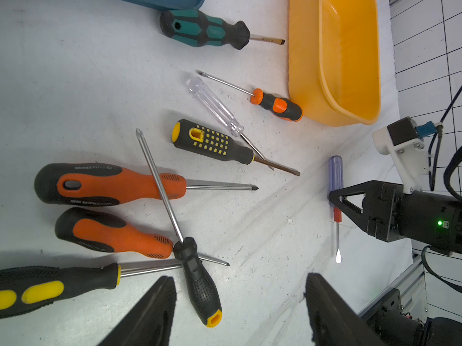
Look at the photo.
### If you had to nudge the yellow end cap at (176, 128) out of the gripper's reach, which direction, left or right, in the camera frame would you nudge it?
left

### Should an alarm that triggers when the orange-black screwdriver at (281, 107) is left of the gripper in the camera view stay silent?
yes

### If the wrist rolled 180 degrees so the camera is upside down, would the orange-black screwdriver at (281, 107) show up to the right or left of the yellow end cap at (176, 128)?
left

